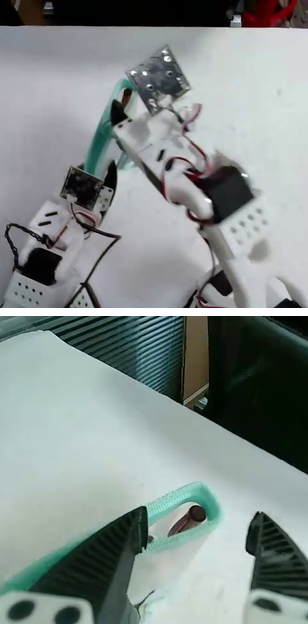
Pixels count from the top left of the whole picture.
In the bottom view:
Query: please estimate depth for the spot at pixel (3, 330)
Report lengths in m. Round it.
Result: 0.70 metres
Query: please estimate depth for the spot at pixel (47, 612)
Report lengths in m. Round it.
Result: 0.07 metres
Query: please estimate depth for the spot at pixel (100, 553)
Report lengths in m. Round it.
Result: 0.10 metres
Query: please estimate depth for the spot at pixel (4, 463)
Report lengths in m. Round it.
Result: 0.43 metres
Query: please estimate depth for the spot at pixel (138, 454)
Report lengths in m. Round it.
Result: 0.46 metres
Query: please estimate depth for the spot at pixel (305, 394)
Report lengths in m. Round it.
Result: 0.43 metres
